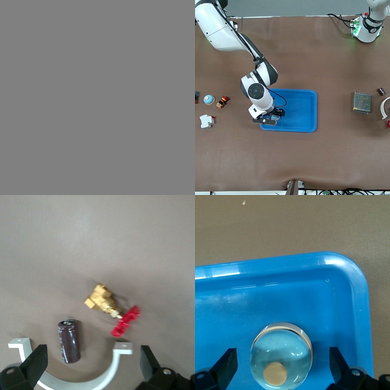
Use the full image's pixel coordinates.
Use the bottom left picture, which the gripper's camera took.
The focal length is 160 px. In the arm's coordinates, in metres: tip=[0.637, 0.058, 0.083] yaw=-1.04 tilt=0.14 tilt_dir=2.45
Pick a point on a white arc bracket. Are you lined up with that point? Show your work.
White arc bracket: pixel (108, 372)
Where the gripper would land: (104, 325)
Gap right in the picture ≈ 0.008 m
Gap up in the picture ≈ -0.068 m
Picture right, in the arm's axes = (cos(yaw), sin(yaw)) = (cos(-1.04), sin(-1.04)) = (0.506, -0.862)
Picture up, in the arm's axes = (-sin(yaw), cos(yaw)) = (0.862, 0.506)
Move = gap right × picture right + gap up × picture up = 0.008 × (0.506, -0.862) + (-0.068) × (0.862, 0.506) = (-0.055, -0.041) m
Target = tip + move = (0.637, 0.058) + (-0.055, -0.041) = (0.582, 0.017) m
Distance to move = √((-0.055)² + (-0.041)²) = 0.069 m
Lined up (within 0.02 m)? 0.069 ≥ 0.02, so no
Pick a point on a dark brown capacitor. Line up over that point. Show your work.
Dark brown capacitor: pixel (69, 340)
Where the gripper would land: (104, 325)
Gap right in the picture ≈ -0.050 m
Gap up in the picture ≈ -0.016 m
Picture right, in the arm's axes = (cos(yaw), sin(yaw)) = (cos(-1.04), sin(-1.04)) = (0.506, -0.862)
Picture up, in the arm's axes = (-sin(yaw), cos(yaw)) = (0.862, 0.506)
Move = gap right × picture right + gap up × picture up = -0.050 × (0.506, -0.862) + (-0.016) × (0.862, 0.506) = (-0.039, 0.035) m
Target = tip + move = (0.637, 0.058) + (-0.039, 0.035) = (0.598, 0.093) m
Distance to move = √((-0.039)² + 0.035²) = 0.052 m
Lined up to begin with (within 0.02 m)? 0.052 ≥ 0.02, so no
